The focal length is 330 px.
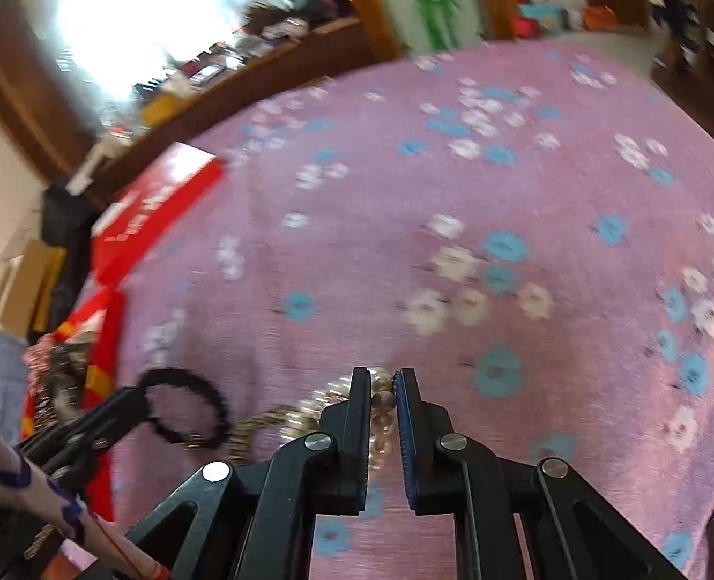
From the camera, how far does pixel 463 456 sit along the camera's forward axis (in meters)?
0.07

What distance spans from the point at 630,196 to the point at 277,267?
27.0 centimetres

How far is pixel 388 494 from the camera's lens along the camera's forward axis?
132 millimetres

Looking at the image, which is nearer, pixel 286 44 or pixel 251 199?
pixel 251 199

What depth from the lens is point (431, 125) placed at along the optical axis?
291mm

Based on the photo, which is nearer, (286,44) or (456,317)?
(456,317)

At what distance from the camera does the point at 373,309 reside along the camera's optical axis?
195 mm

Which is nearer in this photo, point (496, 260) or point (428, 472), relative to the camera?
point (428, 472)

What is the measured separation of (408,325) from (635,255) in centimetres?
14.6

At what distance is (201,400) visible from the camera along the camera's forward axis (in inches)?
8.13

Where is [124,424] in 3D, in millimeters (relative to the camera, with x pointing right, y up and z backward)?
(-121, -68, -128)

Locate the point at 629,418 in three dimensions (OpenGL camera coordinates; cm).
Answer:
(12.3, -5.9, -10.3)

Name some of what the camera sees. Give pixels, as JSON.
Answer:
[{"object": "bracelet", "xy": [331, 399]}]

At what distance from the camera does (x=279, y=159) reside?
0.37 m

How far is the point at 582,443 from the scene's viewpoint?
109 mm

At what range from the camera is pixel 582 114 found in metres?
0.23

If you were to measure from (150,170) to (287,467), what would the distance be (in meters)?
0.62

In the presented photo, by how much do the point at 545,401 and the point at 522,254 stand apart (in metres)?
0.09
